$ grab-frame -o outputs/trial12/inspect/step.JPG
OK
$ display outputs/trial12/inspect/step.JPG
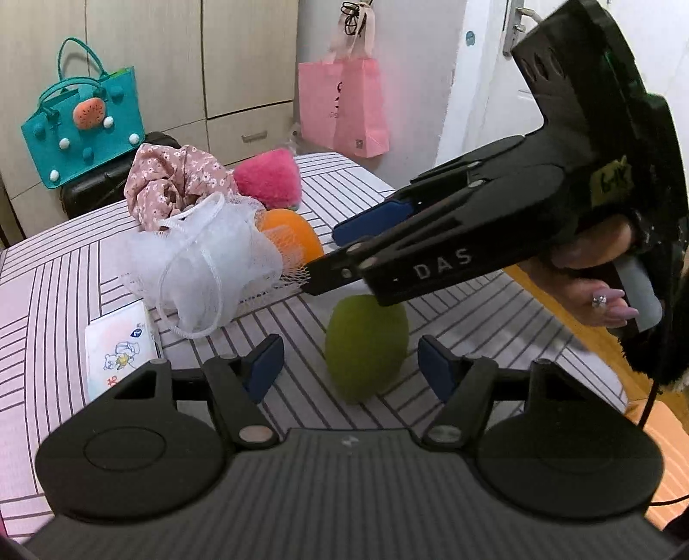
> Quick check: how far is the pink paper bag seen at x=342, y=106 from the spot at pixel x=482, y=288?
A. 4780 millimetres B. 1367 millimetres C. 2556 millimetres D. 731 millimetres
D. 731 millimetres
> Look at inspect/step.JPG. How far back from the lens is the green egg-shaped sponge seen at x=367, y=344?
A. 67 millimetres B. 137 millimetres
B. 137 millimetres
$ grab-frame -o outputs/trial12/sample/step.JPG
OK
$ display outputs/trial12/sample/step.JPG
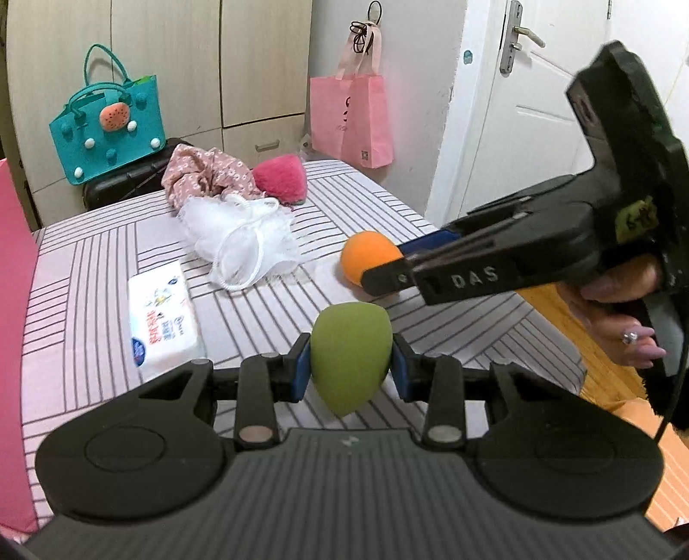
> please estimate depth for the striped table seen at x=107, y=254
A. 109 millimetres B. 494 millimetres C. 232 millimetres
C. 232 millimetres
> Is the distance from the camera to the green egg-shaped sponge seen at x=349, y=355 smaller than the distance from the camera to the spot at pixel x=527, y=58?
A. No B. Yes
B. Yes
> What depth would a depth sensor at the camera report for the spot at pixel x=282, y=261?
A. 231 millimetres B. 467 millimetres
A. 231 millimetres
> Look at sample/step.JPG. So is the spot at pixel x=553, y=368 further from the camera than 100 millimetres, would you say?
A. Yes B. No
A. Yes
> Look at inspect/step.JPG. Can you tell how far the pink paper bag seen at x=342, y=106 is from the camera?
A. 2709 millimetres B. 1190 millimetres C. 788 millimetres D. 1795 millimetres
C. 788 millimetres
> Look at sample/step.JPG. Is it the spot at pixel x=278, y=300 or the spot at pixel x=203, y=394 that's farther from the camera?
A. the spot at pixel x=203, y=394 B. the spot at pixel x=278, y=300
B. the spot at pixel x=278, y=300
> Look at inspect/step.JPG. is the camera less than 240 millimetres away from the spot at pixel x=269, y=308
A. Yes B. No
A. Yes
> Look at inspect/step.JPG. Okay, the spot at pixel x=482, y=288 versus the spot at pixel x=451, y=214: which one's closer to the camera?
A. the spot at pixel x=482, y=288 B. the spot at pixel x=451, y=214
B. the spot at pixel x=451, y=214
